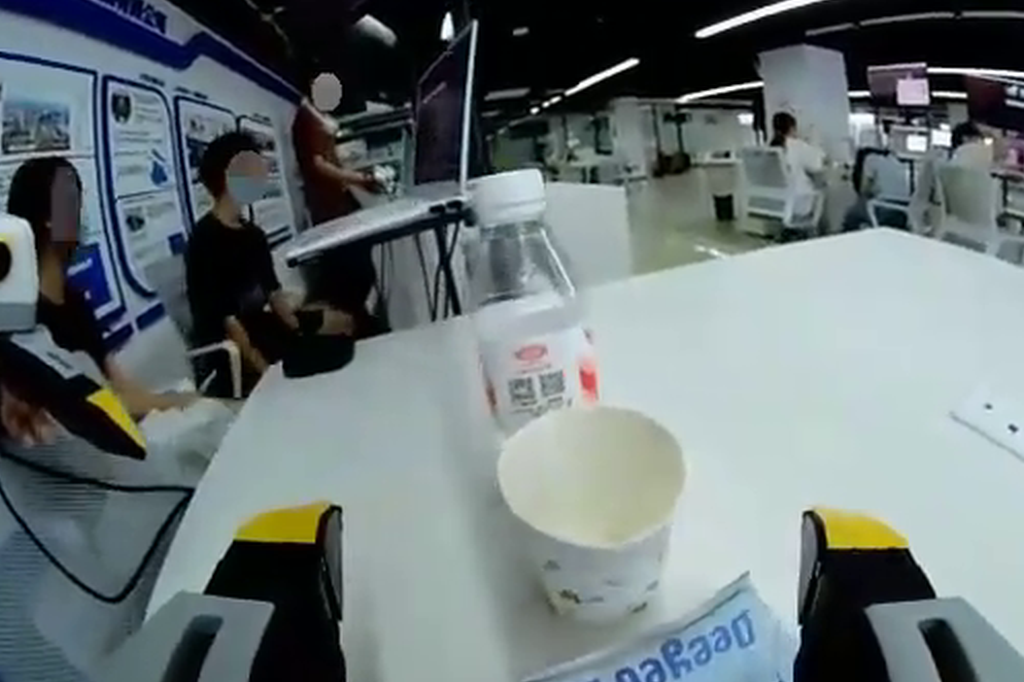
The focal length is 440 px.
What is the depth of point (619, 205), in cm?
192.1
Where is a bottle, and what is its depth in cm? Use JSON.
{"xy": [534, 341], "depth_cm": 18.3}
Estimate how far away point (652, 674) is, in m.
0.116
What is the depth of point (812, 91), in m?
4.317
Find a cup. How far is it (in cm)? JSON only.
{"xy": [590, 479], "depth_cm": 14.9}
